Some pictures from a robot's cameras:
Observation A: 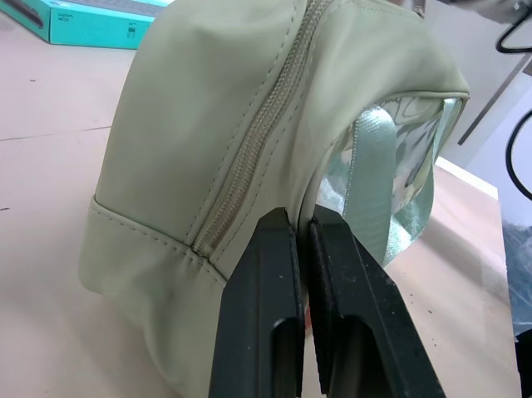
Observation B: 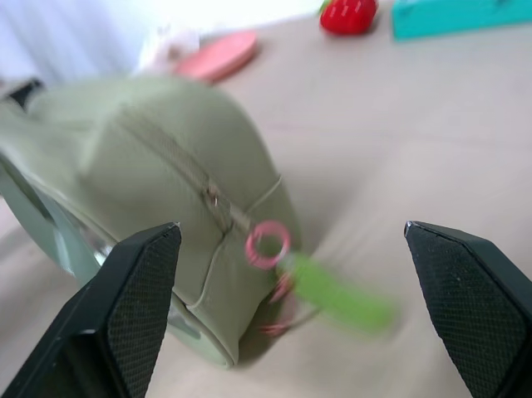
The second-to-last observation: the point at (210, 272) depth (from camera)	4.7 inches
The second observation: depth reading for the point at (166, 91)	5.9 inches
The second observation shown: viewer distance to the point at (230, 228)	6.3 inches
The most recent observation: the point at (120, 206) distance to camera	4.8 inches
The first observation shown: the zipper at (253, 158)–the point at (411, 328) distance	2.7 inches
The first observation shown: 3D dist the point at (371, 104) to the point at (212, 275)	3.1 inches
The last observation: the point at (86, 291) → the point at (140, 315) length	0.5 inches
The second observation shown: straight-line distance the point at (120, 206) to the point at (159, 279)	2.0 inches
